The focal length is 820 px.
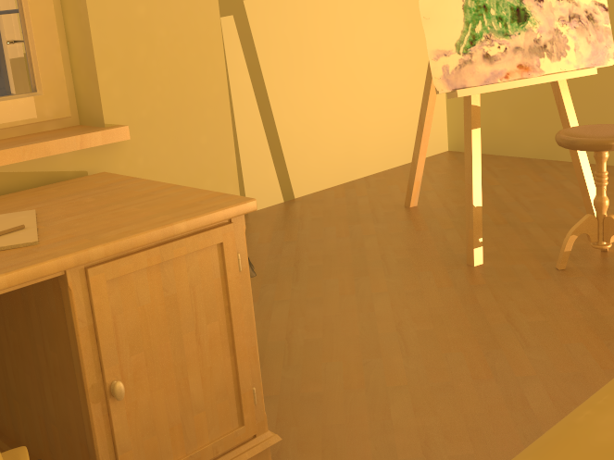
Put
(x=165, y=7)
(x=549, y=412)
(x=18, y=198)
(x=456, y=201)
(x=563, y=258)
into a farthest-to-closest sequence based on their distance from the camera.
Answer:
(x=456, y=201) > (x=563, y=258) > (x=165, y=7) > (x=549, y=412) > (x=18, y=198)

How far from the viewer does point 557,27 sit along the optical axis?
3562mm

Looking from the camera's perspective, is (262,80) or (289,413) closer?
(289,413)

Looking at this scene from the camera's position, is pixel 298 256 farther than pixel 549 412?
Yes

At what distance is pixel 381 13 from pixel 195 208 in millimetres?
3646

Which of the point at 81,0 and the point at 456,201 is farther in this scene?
the point at 456,201

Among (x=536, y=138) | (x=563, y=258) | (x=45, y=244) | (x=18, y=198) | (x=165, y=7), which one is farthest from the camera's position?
(x=536, y=138)

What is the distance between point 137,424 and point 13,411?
1.55 feet

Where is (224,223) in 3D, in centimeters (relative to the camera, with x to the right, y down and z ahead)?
(-19, -2, 187)

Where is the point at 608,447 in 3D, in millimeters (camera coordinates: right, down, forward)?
(482, 347, 1312)

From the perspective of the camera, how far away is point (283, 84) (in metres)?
4.68

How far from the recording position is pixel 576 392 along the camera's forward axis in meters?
2.35

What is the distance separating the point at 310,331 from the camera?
2.94 metres

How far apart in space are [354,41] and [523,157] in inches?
54.6

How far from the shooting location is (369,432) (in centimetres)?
225

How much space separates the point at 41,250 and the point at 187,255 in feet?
1.03

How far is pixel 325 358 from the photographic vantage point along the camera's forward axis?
2.72 meters

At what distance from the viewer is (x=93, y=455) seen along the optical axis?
1.74 meters

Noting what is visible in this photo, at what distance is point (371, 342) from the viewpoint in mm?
2803

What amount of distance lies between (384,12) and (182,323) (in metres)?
3.80

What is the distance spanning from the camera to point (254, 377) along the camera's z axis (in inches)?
78.5

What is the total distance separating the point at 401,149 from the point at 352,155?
48 centimetres

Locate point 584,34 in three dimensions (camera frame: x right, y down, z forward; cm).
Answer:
(125, -88, 364)
